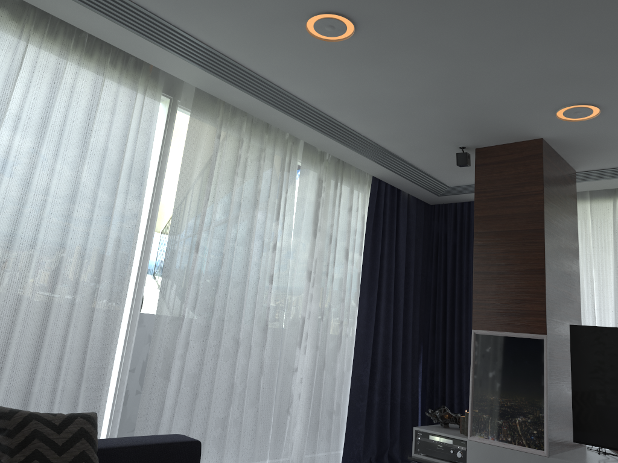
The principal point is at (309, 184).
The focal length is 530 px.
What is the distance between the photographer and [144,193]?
3.28 metres

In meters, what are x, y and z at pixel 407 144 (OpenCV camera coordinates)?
(0.76, -0.30, 4.15)

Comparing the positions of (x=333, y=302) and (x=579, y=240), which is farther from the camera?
(x=579, y=240)

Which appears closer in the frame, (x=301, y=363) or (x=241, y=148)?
(x=241, y=148)

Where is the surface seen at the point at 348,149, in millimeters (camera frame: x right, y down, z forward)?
(326, -282, 4393)

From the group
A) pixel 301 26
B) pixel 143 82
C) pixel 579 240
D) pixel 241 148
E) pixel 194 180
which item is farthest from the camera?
pixel 579 240

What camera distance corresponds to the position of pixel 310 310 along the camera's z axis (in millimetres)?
4214

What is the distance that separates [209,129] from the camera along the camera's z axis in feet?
12.1

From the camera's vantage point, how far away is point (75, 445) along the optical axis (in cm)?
207

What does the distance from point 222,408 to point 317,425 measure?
984mm

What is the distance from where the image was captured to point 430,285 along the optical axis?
5580 millimetres

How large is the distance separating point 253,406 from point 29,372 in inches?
61.3

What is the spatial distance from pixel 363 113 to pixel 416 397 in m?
3.08

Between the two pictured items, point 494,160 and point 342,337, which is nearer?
point 494,160

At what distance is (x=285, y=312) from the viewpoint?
4.01 meters

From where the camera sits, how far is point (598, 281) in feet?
15.2

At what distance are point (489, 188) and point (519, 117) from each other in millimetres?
647

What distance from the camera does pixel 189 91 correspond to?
12.4 ft

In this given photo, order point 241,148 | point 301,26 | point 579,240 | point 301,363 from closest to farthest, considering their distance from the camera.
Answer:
point 301,26
point 241,148
point 301,363
point 579,240

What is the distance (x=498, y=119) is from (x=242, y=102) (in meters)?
1.73

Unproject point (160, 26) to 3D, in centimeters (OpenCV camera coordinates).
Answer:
(-79, -84, 284)

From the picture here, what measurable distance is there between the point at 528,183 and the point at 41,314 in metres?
3.15

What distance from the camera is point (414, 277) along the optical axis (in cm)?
550
